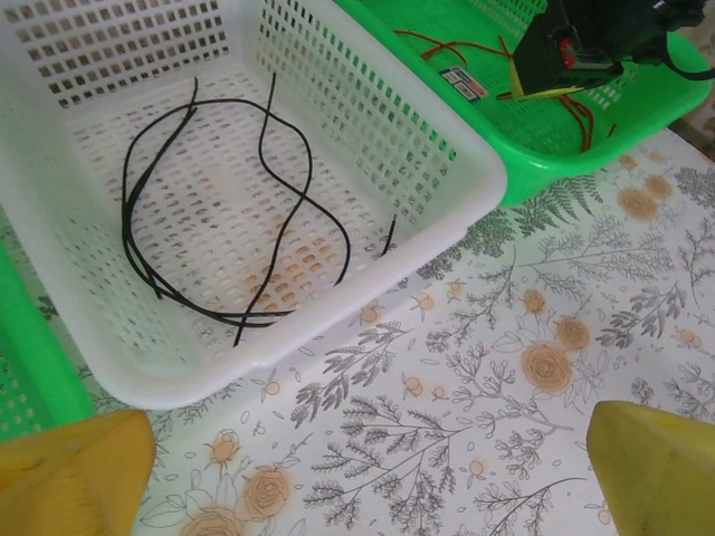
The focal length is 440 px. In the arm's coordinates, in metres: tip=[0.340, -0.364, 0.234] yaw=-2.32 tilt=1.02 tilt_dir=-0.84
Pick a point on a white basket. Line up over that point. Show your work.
White basket: at (447, 146)
Going straight down, the gripper lands at: (322, 502)
Offset right in the image ≈ 0.074 m
Offset up in the image ≈ 0.214 m
Image right, in the arm's axes = (cos(yaw), sin(yaw)) = (cos(-2.32), sin(-2.32)) = (-0.681, -0.732)
Image up, in the arm's axes = (-sin(yaw), cos(yaw)) = (0.732, -0.681)
Move = offset right × image right + offset up × image up = 0.074 × (-0.681, -0.732) + 0.214 × (0.732, -0.681) = (0.106, -0.200) m
New position = tip + move = (0.340, -0.364) + (0.106, -0.200) = (0.446, -0.564) m
Distance to move = √(0.106² + (-0.200)²) = 0.226 m
Lined up before the move (within 0.02 m)? 0.226 ≥ 0.02, so no
